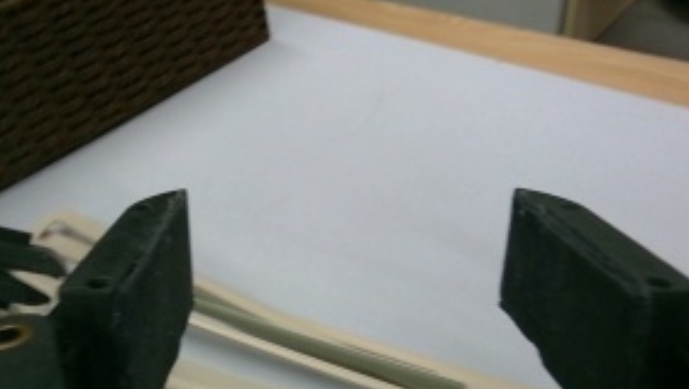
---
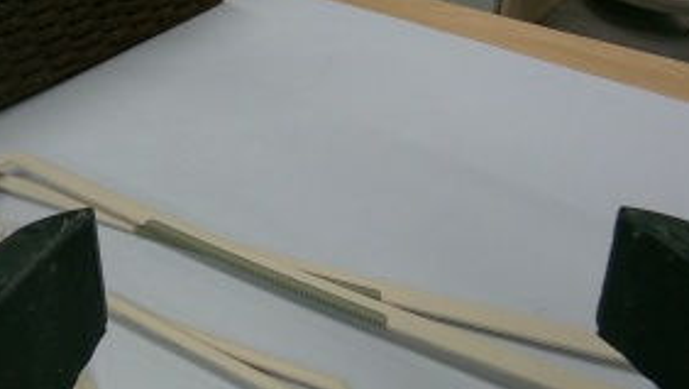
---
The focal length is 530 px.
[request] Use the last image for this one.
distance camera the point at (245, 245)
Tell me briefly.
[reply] Its depth is about 297 mm.
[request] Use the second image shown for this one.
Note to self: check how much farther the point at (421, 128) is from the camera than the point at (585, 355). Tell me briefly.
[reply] Depth difference is 126 mm.
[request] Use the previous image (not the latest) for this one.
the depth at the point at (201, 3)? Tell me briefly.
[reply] Approximately 455 mm.
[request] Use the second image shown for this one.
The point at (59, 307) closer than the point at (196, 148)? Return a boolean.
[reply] True
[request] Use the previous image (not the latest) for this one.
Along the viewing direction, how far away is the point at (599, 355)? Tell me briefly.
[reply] 80 mm from the camera.
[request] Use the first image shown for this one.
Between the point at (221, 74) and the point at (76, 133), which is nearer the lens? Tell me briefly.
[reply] The point at (76, 133) is in front.
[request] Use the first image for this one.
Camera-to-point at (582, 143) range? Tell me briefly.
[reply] I'd say 355 mm.
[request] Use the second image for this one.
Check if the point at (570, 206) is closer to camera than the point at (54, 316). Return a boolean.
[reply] False
